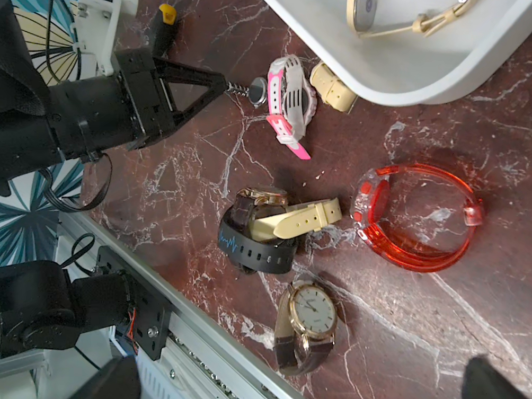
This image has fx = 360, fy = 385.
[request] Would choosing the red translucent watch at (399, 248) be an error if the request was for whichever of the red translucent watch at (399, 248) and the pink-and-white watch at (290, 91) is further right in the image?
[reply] No
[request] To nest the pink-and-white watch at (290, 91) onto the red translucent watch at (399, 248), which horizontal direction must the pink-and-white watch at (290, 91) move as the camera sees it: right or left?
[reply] Right
